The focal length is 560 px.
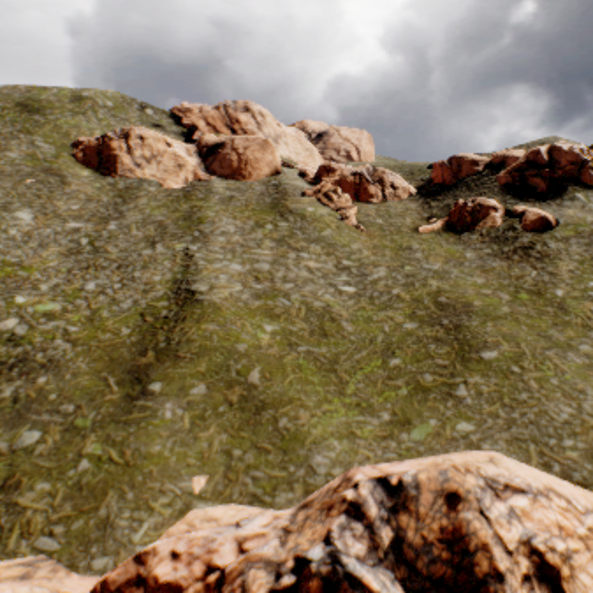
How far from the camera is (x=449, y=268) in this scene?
50.4 meters

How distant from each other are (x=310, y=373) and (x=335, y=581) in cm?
1984

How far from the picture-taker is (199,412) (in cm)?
3490

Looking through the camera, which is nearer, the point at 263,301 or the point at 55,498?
the point at 55,498

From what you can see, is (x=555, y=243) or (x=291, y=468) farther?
(x=555, y=243)

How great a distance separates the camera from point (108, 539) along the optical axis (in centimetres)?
2812

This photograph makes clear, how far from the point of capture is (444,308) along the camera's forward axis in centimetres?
4362

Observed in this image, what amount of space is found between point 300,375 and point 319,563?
744 inches

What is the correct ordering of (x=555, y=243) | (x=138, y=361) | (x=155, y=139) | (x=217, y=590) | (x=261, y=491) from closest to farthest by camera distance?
(x=217, y=590) → (x=261, y=491) → (x=138, y=361) → (x=555, y=243) → (x=155, y=139)

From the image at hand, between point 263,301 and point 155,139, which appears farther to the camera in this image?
point 155,139

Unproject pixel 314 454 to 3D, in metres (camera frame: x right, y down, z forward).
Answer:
(1.18, 7.81, 31.01)

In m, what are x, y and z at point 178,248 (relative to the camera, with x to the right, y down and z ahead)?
(-10.34, -4.70, 53.64)

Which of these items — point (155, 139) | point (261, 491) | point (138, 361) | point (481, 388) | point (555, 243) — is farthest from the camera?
point (155, 139)

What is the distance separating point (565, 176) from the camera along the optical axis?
192 feet

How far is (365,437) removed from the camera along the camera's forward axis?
31993mm

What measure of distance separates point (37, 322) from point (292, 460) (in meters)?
23.8

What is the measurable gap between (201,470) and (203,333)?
1149cm

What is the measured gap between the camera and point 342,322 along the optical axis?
43352 millimetres

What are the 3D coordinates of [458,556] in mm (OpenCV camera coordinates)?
(5112, 7808, 18428)

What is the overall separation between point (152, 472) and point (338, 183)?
1827 inches

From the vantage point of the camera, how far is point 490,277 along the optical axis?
47.6m

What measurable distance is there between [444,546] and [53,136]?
75.3m

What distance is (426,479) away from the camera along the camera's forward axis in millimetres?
20414
